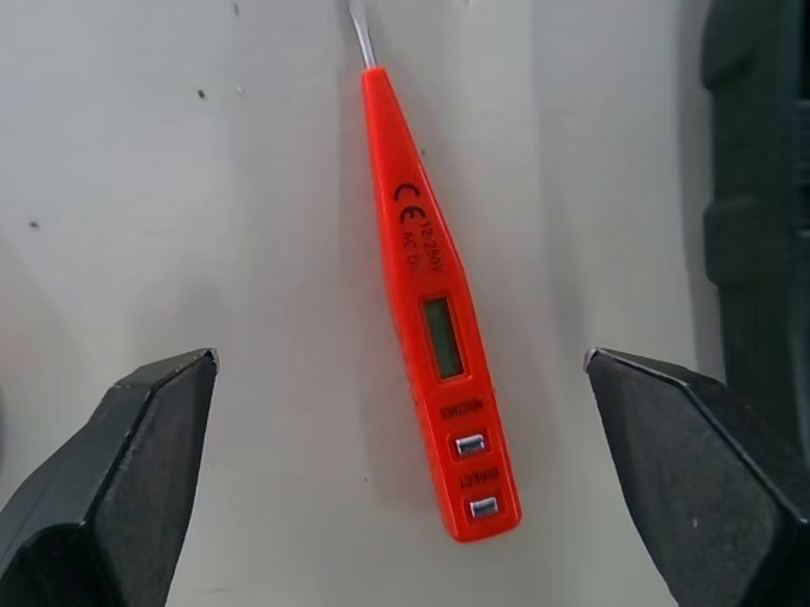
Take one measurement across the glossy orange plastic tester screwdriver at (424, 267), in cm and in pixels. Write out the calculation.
Actual span: about 1.6 cm
Opposite edges: (386, 276), (460, 259)
Span in the image = sqrt((460 - 386)^2 + (276 - 259)^2) = 76 px
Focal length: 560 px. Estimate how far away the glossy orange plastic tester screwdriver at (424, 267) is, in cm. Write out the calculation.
Distance = focal length * actual span / span in the image = 560 * 1.6 / 76 = 11.8 cm
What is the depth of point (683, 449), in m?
0.074
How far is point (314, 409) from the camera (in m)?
0.122
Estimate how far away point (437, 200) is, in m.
0.124
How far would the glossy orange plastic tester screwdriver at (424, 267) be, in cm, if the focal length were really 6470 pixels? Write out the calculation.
Distance = focal length * actual span / span in the image = 6470 * 1.6 / 76 = 136.2 cm
